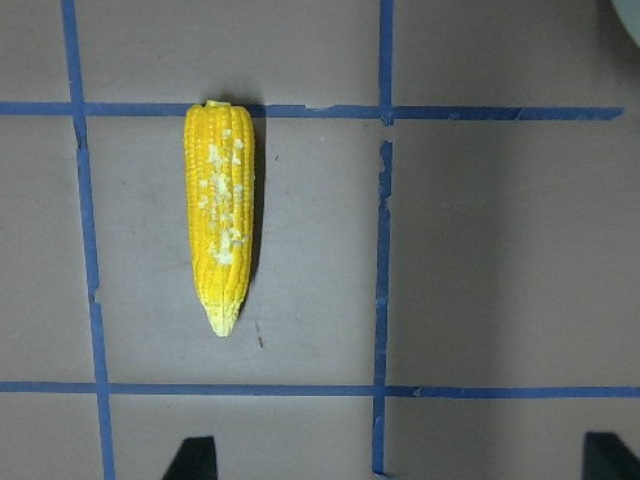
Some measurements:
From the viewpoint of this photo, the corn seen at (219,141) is 43 cm away.
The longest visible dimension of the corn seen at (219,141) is 18 cm.
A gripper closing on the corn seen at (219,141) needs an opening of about 5 cm.
